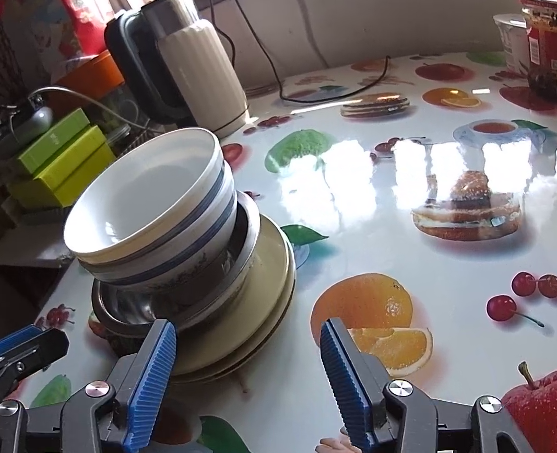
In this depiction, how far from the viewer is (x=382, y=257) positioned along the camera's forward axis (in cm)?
21.7

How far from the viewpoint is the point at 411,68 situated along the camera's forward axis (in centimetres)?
45.8

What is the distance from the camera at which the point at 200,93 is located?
0.423 metres

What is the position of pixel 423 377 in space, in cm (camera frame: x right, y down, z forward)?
(8.1, 8.0, 14.9)

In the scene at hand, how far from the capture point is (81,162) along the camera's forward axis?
0.469 meters

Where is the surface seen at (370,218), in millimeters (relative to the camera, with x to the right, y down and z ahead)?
(74, -7, 248)

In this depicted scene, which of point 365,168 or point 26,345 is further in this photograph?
point 365,168

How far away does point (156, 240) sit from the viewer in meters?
0.143

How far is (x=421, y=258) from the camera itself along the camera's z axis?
8.10 inches

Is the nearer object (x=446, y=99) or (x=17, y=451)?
(x=17, y=451)

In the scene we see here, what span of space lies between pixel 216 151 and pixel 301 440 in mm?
164

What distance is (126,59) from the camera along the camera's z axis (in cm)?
32.0

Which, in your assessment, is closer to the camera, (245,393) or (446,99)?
(245,393)

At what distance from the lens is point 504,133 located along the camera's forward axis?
0.268 metres

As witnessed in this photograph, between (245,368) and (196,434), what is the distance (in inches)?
2.13

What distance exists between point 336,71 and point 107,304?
541 millimetres
